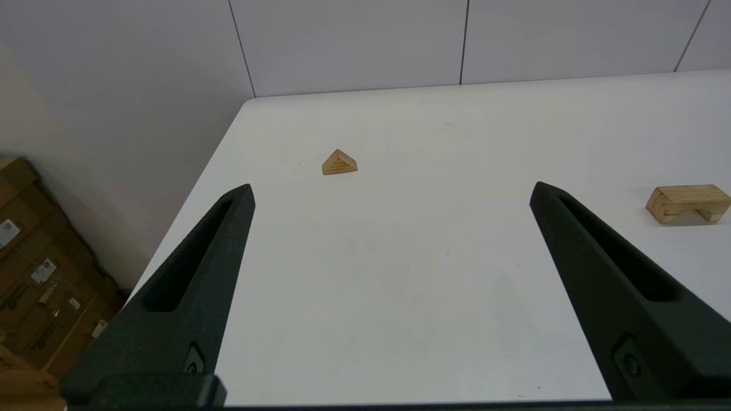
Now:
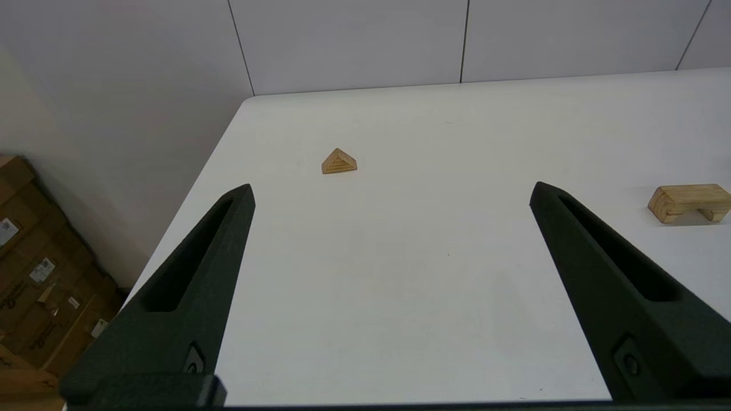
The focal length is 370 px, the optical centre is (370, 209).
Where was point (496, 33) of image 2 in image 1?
[495, 35]
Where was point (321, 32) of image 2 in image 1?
[321, 33]
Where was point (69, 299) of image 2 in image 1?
[70, 300]
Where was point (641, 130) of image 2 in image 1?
[640, 131]
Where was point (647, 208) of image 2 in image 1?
[645, 208]
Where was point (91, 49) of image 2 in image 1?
[92, 51]
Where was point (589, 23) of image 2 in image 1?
[588, 24]
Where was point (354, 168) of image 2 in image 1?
[354, 169]
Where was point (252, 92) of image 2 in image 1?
[253, 94]
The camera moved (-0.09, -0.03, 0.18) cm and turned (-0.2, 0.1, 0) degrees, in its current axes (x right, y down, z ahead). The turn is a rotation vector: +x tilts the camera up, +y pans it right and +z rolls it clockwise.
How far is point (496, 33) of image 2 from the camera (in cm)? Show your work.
Match in image 1: (495, 35)
Lens distortion: small
Corrected for the turn = (495, 35) rotated by (0.2, -0.1, 0) degrees = (494, 34)
Parallax in x = 494 - 496 = -2 px, too small to triangulate
Depth ~ 64.5 cm
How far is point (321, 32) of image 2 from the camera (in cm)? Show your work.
Match in image 1: (321, 33)
Lens distortion: small
Corrected for the turn = (321, 33) rotated by (0.2, -0.1, 0) degrees = (320, 31)
Parallax in x = 320 - 321 = -1 px, too small to triangulate
Depth ~ 64.2 cm
